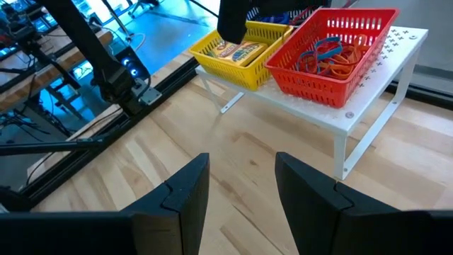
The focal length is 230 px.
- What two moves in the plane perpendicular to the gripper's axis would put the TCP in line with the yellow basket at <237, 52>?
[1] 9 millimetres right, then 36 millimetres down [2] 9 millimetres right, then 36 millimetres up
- [2] 9 millimetres right, then 36 millimetres up
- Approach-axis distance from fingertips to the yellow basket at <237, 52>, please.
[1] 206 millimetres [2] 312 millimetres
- [2] 312 millimetres
